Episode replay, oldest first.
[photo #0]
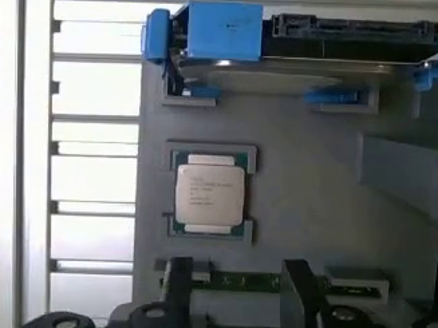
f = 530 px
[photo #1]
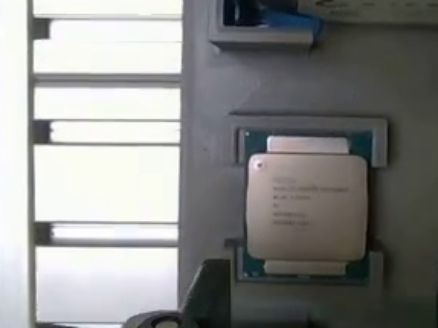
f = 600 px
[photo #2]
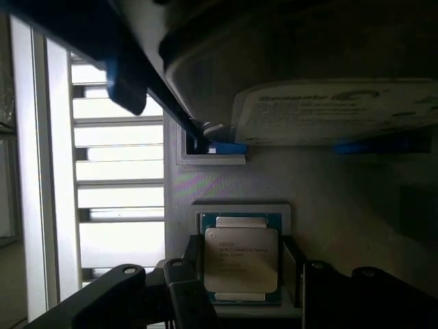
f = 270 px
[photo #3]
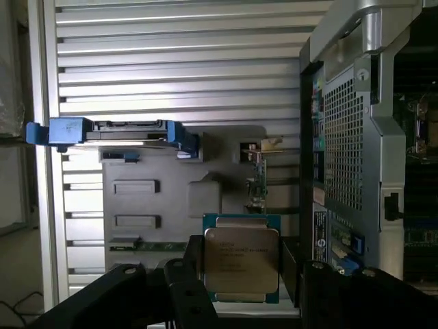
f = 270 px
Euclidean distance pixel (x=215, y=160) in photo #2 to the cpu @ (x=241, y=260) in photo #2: 6 cm
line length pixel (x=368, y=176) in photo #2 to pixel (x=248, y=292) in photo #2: 10 cm
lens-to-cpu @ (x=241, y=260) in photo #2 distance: 15 cm
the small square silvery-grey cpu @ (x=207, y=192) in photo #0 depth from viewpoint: 33 cm
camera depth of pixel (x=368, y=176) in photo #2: 16 cm
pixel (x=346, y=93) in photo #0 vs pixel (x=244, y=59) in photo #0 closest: pixel (x=244, y=59) in photo #0
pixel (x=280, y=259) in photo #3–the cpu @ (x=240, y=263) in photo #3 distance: 2 cm
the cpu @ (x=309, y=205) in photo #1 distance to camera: 21 cm
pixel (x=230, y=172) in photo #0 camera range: 33 cm
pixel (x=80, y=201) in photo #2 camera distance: 18 cm
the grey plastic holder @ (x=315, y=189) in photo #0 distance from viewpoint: 35 cm
